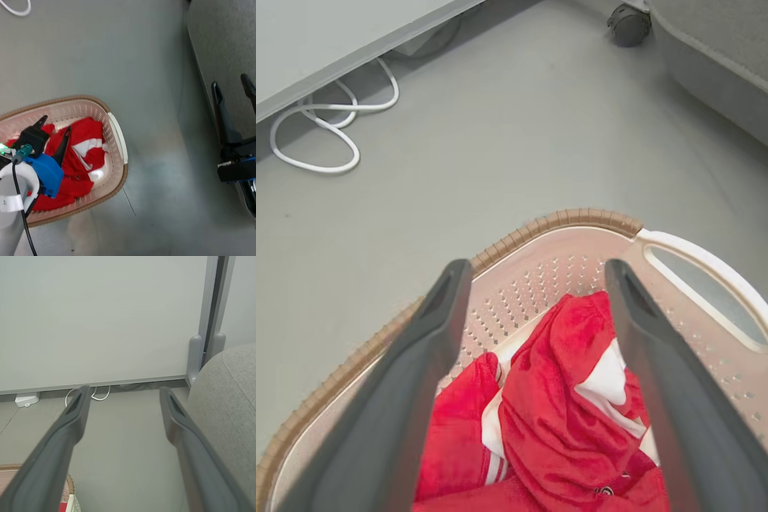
Which is closest to the camera between the clothing located at (556, 397) and pixel (607, 128)?
[1] the clothing located at (556, 397) [2] pixel (607, 128)
[1] the clothing located at (556, 397)
What is the depth value of pixel (718, 123)?
[1] 74 centimetres [2] 45 centimetres [3] 27 centimetres
[2] 45 centimetres
Which is the more distant of pixel (637, 123) and pixel (630, 307)?
[1] pixel (637, 123) [2] pixel (630, 307)
[1] pixel (637, 123)
Tell me how much more distant pixel (377, 78) is than pixel (344, 266).
[1] 20 centimetres [2] 12 centimetres
[2] 12 centimetres
How far from the camera would you say pixel (684, 406) is?
[1] 5 centimetres [2] 3 centimetres [3] 10 centimetres
[1] 5 centimetres
Can you estimate how far the clothing located at (556, 397) is from pixel (630, 307)?
[1] 11 centimetres [2] 19 centimetres
[2] 19 centimetres
